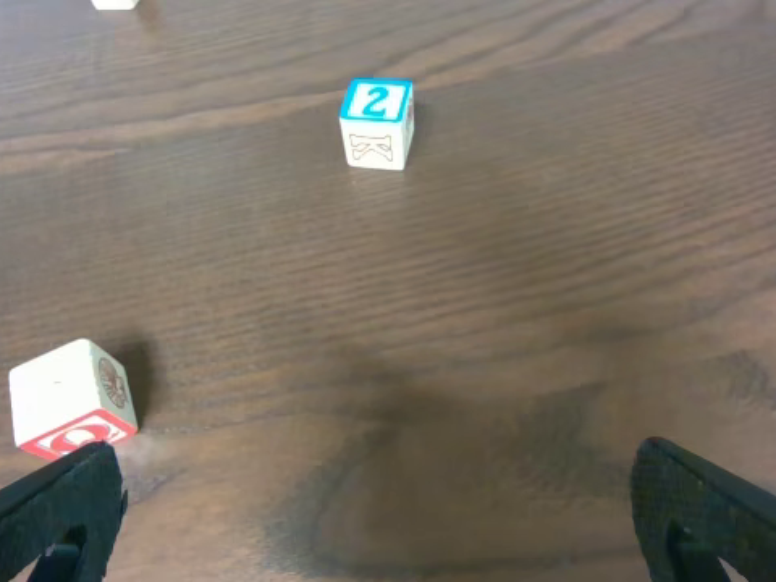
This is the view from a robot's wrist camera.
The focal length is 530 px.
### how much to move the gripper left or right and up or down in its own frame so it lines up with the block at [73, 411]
It's 0.101 m left and 0.041 m down in the gripper's frame.

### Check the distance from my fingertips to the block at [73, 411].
Estimated at 0.130 m.

